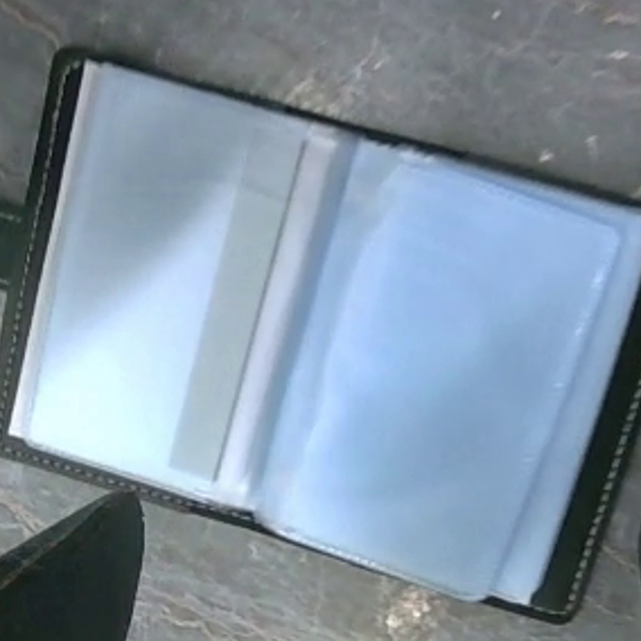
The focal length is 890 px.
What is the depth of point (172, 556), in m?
0.23
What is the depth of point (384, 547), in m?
0.22
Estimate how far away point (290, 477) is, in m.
0.22
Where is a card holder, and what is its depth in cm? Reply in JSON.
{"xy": [362, 346], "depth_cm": 21.0}
